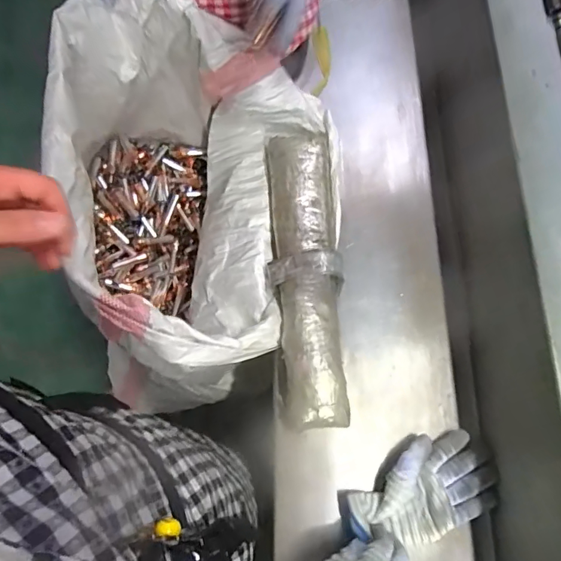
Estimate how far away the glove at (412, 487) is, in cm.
55.7
